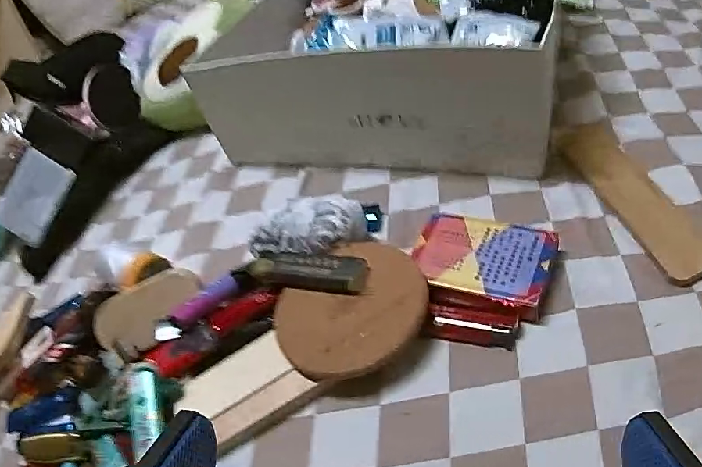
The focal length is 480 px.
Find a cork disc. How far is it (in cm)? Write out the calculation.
Pixel: (336, 337)
Opposite edges: (290, 362), (415, 264)
Span in the image = sqrt((415 - 290)**2 + (362 - 264)**2) = 159 px
True span ~ 9.3 cm
Depth = focal length * true span / span in the image = 480 * 9.3 / 159 = 28.1 cm
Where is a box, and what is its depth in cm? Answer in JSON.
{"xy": [410, 108], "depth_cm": 33.5}
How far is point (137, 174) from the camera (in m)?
0.486
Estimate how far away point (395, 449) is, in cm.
24.4
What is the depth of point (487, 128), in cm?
33.2
